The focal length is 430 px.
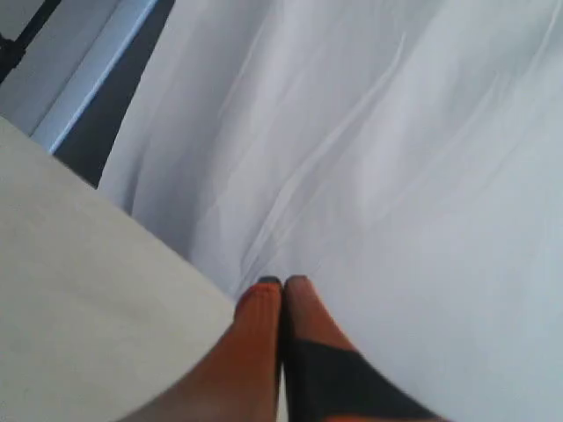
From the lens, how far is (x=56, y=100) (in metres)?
1.054

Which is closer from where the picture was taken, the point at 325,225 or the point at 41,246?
the point at 41,246

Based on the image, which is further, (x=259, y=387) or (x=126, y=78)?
(x=126, y=78)

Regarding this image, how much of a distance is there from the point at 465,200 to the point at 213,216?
1.657 feet

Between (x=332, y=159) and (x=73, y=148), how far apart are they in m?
0.634

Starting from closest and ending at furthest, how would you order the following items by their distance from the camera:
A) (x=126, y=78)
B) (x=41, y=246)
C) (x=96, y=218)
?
(x=41, y=246) < (x=96, y=218) < (x=126, y=78)

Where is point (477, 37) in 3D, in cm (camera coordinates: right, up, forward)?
(36.9, 28.9, 81.7)

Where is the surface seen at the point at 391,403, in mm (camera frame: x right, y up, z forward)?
(16, -31, 63)

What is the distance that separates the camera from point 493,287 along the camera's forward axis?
0.881 m

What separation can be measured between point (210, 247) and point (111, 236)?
29.3 centimetres

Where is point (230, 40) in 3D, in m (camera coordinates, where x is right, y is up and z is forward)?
(-0.094, 0.294, 0.840)

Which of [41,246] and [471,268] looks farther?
[471,268]

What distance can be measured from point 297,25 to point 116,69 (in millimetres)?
463

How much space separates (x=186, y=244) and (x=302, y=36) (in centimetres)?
47.5

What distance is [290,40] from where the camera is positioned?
82.8 centimetres

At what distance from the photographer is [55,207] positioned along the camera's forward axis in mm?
588

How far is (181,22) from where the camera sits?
83.5 cm

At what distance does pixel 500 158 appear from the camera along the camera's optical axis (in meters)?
0.841

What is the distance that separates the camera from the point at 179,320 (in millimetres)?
584

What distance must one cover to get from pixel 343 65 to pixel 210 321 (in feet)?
1.719

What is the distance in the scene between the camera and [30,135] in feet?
3.535

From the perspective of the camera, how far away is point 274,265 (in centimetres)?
91.1

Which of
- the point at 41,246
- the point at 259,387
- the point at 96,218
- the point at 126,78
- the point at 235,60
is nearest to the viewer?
the point at 259,387
